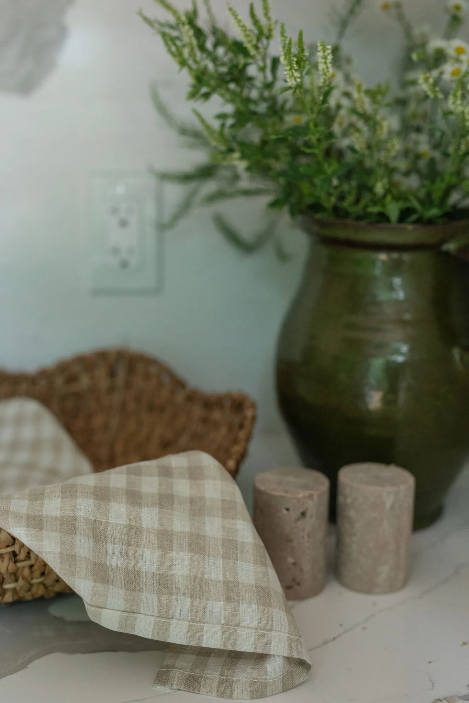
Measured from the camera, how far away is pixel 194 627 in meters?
0.50

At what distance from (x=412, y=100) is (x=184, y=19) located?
0.32 metres

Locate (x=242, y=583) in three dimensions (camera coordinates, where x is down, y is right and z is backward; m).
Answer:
(0.17, 0.01, -0.51)

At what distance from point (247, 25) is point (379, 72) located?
7.7 inches

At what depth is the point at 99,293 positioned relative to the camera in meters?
0.92

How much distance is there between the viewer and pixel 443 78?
66 centimetres

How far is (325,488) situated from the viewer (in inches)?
24.5

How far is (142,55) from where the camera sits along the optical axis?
856mm

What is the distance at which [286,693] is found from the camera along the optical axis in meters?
0.51

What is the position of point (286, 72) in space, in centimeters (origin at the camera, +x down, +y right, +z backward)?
(-22, 4, -55)

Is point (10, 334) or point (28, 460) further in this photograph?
point (10, 334)

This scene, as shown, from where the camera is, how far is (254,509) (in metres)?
0.63

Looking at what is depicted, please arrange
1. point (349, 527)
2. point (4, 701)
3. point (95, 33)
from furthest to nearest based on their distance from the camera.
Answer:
point (95, 33), point (349, 527), point (4, 701)

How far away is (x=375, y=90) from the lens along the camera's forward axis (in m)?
0.62

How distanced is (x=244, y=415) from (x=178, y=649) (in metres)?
0.27

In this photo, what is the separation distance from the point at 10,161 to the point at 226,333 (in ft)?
1.18

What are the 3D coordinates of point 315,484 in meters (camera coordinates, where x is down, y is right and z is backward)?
(0.12, 0.07, -0.63)

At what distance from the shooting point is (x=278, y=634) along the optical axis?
1.65 ft

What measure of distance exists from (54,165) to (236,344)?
0.34 m

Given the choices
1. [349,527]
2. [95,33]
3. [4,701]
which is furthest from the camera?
[95,33]

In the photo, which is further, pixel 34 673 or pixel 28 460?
pixel 28 460

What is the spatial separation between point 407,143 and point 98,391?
0.48 m

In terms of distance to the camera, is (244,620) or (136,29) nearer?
(244,620)
